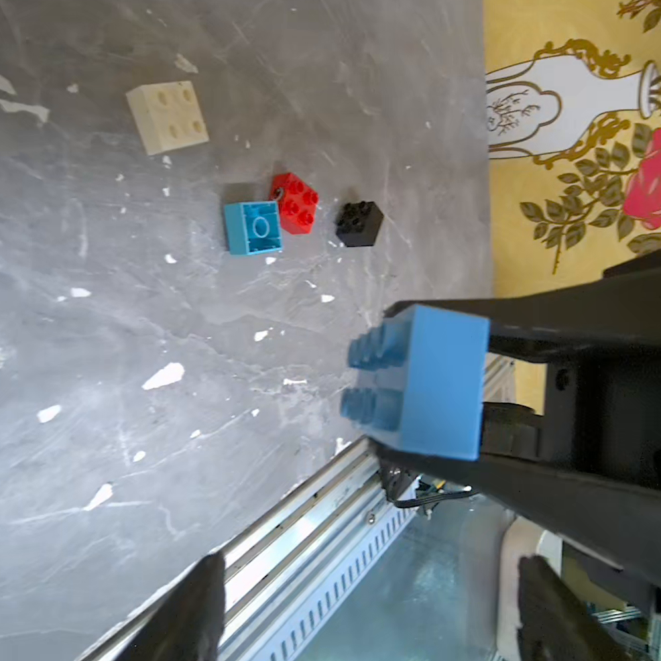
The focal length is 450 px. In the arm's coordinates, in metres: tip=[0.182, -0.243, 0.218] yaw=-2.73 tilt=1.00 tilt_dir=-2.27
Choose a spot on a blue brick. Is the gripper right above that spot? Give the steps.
Blue brick: pixel (251, 216)
Going straight down, the gripper lands at: (13, 415)
Offset right in the image ≈ 0.134 m
Offset up in the image ≈ 0.101 m
Image right, in the arm's axes = (cos(yaw), sin(yaw)) = (cos(-2.73), sin(-2.73)) = (-0.916, -0.400)
Image up, in the arm's axes = (-sin(yaw), cos(yaw)) = (0.400, -0.916)
Move = offset right * image right + offset up * image up = 0.134 * (-0.916, -0.400) + 0.101 * (0.400, -0.916) = (-0.082, -0.146) m
Target = tip + move = (0.182, -0.243) + (-0.082, -0.146) = (0.100, -0.389) m
Distance to move = sqrt((-0.082)^2 + (-0.146)^2) = 0.167 m
Lined up (within 0.02 m)? 0.167 >= 0.02, so no
